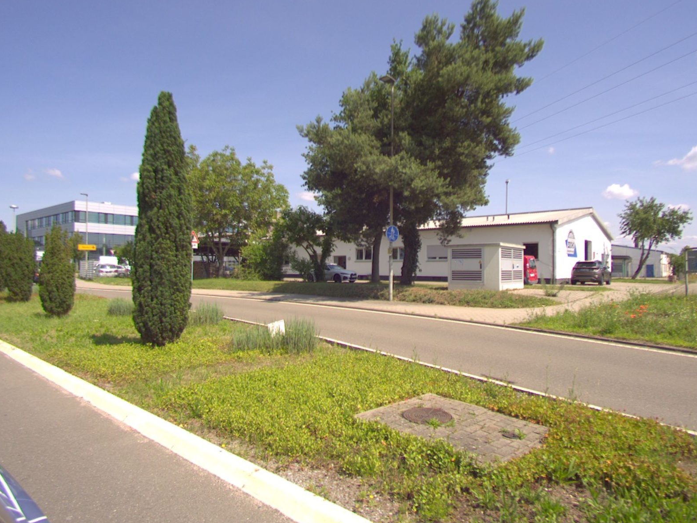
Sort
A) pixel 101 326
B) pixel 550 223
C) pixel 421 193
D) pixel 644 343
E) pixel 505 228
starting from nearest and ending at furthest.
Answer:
pixel 644 343, pixel 101 326, pixel 421 193, pixel 550 223, pixel 505 228

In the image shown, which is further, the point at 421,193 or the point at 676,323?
the point at 421,193

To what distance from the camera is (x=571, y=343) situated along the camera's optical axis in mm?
8157

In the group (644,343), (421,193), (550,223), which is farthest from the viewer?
(550,223)

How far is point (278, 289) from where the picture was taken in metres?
22.7

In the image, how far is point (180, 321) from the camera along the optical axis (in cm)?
748

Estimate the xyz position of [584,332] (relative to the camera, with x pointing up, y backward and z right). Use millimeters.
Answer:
(-1387, -8877, 4777)

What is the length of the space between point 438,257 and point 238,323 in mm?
25721

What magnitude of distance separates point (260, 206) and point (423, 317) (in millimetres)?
29355

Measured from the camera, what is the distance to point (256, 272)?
3003 cm

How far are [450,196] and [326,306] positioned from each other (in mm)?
5878

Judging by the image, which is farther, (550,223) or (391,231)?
(550,223)

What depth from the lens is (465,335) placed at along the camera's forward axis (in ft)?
30.1

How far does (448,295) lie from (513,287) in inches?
130

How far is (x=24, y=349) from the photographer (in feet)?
26.2

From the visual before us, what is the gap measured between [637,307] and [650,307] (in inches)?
12.5

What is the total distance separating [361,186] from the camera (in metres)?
17.0

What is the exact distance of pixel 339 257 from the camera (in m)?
42.9

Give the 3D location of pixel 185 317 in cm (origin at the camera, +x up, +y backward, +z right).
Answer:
(-91, -742, -274)

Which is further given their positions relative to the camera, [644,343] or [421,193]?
[421,193]

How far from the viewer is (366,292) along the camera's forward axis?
709 inches

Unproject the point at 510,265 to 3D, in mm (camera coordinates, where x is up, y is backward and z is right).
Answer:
(-153, -16665, 6135)

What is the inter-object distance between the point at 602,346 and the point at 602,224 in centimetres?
3798
